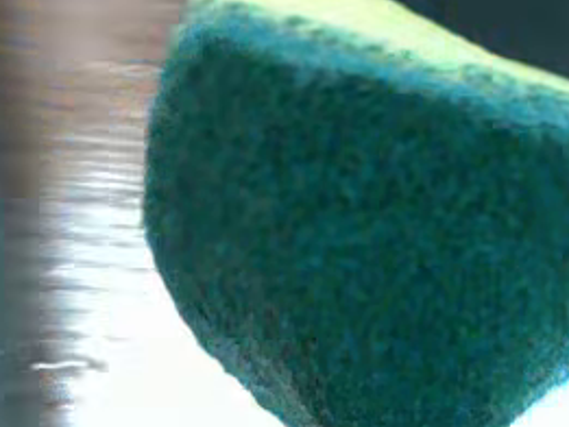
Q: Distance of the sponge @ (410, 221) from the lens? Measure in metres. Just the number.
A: 0.069
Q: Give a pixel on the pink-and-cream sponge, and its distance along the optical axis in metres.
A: Pink-and-cream sponge not found.
